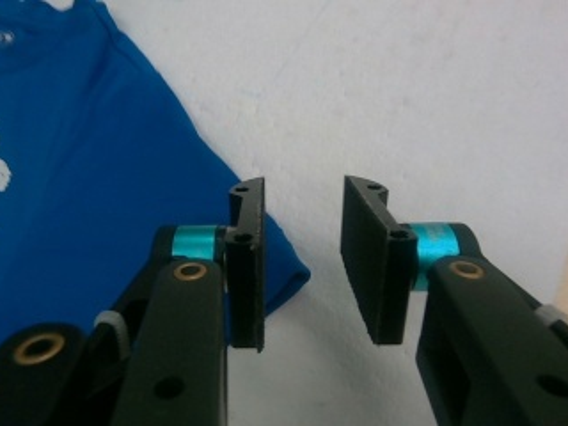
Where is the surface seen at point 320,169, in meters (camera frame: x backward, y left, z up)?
(-0.146, -0.013, 0.016)

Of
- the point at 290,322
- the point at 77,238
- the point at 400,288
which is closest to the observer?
the point at 400,288

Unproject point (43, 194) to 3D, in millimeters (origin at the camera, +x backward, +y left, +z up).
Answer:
(-161, 104, 8)

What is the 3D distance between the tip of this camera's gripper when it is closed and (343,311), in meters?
0.029

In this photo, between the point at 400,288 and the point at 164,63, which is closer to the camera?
the point at 400,288

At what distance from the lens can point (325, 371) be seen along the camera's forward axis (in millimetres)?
112

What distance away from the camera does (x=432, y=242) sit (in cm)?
8.0

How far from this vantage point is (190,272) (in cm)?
7.2

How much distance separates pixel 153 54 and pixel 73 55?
0.044 meters

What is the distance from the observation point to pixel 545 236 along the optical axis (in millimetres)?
118

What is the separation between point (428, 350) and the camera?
0.072m

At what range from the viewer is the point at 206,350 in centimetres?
5.1

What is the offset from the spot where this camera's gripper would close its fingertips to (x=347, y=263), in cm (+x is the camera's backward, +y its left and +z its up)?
(0.0, -1.5, -0.8)

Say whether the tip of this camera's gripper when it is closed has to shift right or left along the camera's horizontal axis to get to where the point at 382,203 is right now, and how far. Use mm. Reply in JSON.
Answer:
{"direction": "right", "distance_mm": 19}

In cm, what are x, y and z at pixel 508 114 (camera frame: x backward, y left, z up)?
(-14.1, -8.0, 3.5)

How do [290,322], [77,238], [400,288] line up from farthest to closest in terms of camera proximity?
[77,238]
[290,322]
[400,288]

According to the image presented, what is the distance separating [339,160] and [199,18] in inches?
4.96

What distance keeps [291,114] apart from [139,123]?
0.217 ft

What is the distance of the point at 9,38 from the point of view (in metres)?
0.228

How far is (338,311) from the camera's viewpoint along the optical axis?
4.72 inches

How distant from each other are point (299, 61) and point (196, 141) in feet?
0.204

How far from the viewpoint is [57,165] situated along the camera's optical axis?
0.545ft

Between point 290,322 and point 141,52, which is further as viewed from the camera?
point 141,52

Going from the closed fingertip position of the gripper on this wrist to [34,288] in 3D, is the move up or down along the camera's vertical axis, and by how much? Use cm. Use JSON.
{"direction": "down", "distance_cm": 2.2}

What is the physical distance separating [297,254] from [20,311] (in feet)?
0.337

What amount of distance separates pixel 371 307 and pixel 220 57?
150mm

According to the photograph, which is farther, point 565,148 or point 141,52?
point 141,52
